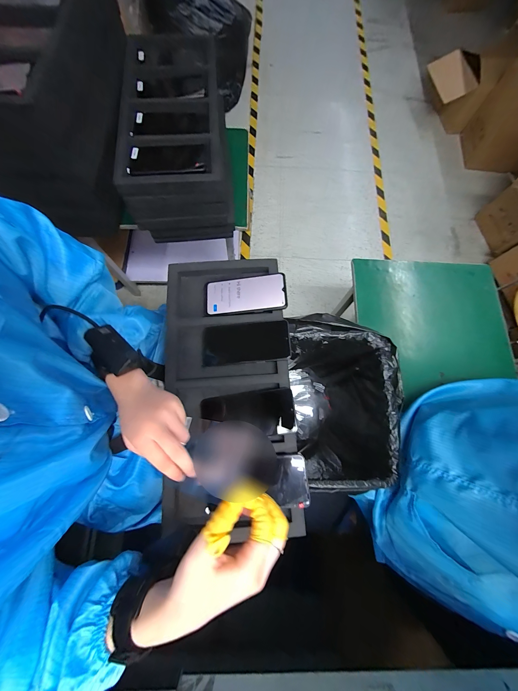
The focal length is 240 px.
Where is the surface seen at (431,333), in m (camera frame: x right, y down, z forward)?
(0.453, -0.032, 0.631)

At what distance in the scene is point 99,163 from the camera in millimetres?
522

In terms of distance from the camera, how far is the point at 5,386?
0.212 m

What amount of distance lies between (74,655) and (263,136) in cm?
196.0

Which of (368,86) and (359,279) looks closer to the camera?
(359,279)

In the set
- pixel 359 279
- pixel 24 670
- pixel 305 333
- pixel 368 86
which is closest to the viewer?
pixel 24 670

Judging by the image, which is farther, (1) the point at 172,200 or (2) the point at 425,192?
(2) the point at 425,192

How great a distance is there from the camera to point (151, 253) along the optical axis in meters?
1.148

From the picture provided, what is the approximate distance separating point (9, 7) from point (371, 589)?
1710 mm

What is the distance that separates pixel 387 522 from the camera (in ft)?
1.696

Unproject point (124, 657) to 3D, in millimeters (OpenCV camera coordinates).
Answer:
(-112, 259, 200)

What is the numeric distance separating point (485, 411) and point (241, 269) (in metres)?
0.483

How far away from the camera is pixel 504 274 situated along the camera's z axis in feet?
3.684

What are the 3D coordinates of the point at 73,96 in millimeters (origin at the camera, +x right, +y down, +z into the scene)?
(-379, -508, 491)

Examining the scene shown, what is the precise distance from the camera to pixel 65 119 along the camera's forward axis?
0.487 m

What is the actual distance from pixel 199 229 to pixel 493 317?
806mm

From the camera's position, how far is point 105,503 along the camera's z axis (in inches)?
15.73

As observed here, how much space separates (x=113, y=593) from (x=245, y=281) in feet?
1.509

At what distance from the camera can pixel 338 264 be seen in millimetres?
1235

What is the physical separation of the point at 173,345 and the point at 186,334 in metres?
0.031

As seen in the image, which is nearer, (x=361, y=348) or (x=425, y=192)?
(x=361, y=348)

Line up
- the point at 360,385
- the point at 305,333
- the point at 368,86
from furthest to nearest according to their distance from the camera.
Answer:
the point at 368,86 → the point at 360,385 → the point at 305,333

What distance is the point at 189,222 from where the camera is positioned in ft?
1.986
